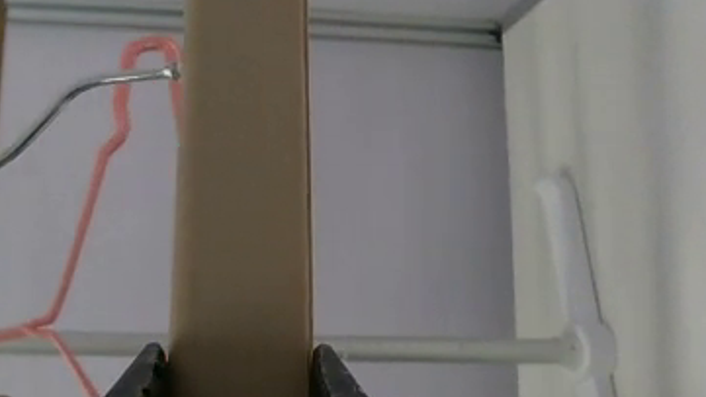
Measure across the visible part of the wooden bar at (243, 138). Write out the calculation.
Physical size ≈ 2.5 cm
Opposite edges: (183, 138), (308, 140)
Apparent size = sqrt((308 - 183)^2 + (140 - 138)^2) = 125 px
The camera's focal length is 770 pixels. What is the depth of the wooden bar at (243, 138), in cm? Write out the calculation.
Distance from the camera = focal length * physical size / apparent size = 770 * 2.5 / 125 = 15.4 cm
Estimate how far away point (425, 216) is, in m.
0.982
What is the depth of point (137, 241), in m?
0.929
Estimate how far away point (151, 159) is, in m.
0.941
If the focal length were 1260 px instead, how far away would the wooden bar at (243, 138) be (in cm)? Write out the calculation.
Distance from the camera = focal length * physical size / apparent size = 1260 * 2.5 / 125 = 25.2 cm
